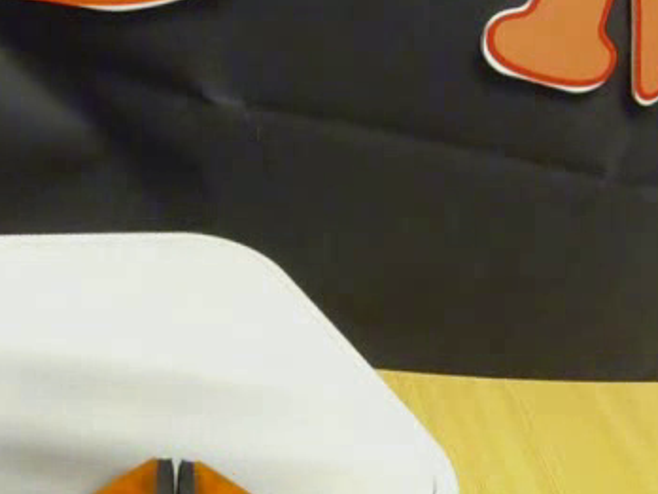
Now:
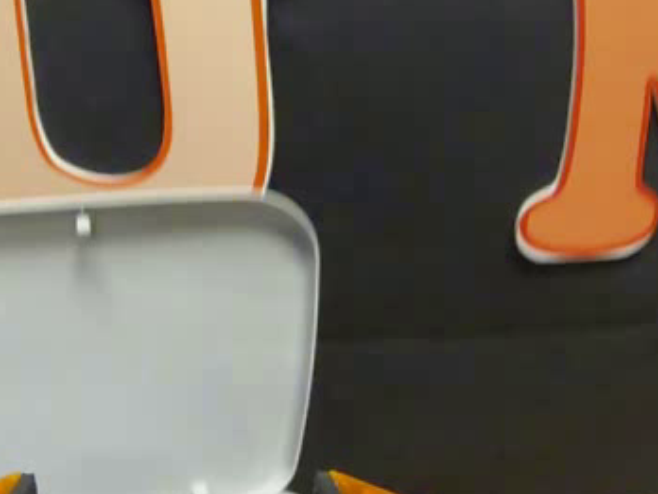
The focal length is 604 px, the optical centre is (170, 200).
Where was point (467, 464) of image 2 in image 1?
[388, 282]
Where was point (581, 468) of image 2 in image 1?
[492, 315]
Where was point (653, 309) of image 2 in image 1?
[591, 161]
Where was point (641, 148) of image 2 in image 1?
[609, 1]
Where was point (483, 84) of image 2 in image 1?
out of view
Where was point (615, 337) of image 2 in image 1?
[551, 178]
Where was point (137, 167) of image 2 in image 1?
out of view
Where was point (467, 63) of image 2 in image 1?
out of view
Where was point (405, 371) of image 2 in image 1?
[350, 165]
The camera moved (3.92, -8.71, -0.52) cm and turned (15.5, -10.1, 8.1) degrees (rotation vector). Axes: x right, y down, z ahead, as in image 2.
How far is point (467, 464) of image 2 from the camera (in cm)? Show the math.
Same point in image 1: (388, 282)
Lens distortion: too large to triangulate
Depth ≈ 45.3 cm
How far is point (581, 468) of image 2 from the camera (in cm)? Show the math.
Same point in image 1: (492, 315)
Lens distortion: too large to triangulate
Depth ≈ 44.3 cm
